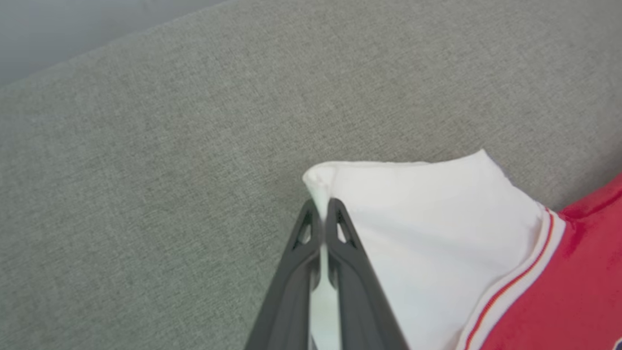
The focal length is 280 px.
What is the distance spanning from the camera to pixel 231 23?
0.599 ft

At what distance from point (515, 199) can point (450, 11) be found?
5.54 inches

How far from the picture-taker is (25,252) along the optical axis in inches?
5.45

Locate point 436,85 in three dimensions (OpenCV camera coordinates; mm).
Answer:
(80, -57, 173)

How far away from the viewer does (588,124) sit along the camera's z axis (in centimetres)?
17.5

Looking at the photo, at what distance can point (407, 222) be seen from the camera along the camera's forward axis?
0.140 metres

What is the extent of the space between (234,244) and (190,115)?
7.9cm

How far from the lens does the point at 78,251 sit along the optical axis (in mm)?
140

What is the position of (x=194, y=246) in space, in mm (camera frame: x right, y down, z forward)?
(-59, 36, 143)

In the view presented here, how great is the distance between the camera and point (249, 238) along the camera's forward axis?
0.475 ft

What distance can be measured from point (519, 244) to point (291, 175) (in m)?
0.128

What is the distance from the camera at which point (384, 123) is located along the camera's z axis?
0.164 metres

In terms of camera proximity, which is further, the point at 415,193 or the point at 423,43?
the point at 423,43

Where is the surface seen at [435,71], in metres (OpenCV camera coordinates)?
(0.081, -0.067, 0.176)

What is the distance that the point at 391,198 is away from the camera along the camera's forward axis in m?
0.141

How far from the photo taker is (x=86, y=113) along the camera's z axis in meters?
0.159

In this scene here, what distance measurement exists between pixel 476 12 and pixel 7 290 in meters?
0.333

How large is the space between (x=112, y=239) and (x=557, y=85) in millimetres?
290

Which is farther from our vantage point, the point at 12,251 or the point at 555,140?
the point at 555,140

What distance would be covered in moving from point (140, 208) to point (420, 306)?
0.496 feet
